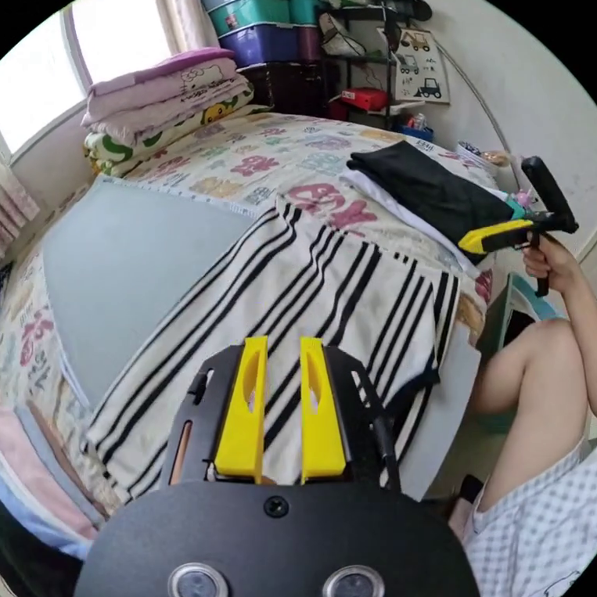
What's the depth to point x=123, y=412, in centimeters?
Point x=123, y=412 sits about 22.9 cm away.
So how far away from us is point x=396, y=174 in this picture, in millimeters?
About 481 mm.
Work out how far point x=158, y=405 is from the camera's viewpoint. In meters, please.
Roughly 0.243 m from the viewpoint.
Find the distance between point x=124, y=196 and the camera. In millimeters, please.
Depth: 670 mm.
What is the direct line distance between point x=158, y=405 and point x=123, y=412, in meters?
Straight line: 0.068 m.
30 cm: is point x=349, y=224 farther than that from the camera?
Yes
